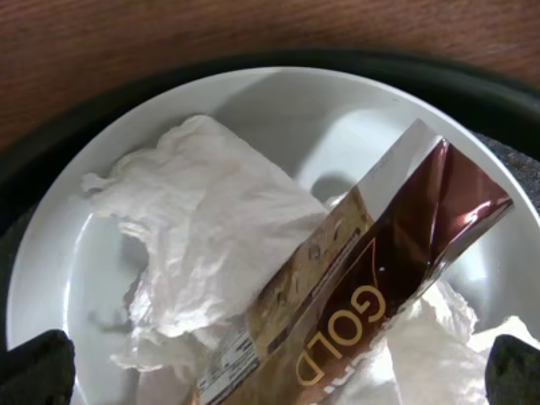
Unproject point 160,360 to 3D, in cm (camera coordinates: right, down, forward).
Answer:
(-4.1, 5.9, 16.3)

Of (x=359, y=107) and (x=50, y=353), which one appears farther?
(x=359, y=107)

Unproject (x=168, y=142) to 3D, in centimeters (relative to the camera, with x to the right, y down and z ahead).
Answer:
(-3.4, -2.0, 14.5)

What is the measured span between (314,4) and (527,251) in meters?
0.115

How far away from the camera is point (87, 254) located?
0.154 metres

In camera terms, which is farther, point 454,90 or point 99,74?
point 99,74

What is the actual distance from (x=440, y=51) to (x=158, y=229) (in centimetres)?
11.8

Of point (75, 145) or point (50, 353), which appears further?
point (75, 145)

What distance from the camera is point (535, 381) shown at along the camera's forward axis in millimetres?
76

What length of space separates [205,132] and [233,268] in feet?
0.151

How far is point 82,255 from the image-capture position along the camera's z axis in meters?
0.154

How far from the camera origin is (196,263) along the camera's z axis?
0.149 meters

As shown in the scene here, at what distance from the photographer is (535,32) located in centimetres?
15.1

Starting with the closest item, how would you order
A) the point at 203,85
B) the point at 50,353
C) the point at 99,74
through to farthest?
1. the point at 50,353
2. the point at 203,85
3. the point at 99,74

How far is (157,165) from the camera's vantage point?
0.146 meters

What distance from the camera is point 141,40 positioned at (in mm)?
160

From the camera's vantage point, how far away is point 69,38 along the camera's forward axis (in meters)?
0.162

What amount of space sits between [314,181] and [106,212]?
2.86 inches

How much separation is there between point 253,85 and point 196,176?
0.036 metres

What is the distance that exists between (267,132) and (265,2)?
0.048 m

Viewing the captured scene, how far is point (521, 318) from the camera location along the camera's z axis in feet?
0.505

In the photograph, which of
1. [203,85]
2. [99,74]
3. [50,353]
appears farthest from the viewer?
[99,74]

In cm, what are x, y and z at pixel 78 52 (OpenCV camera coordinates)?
(-7.2, -5.6, 16.2)
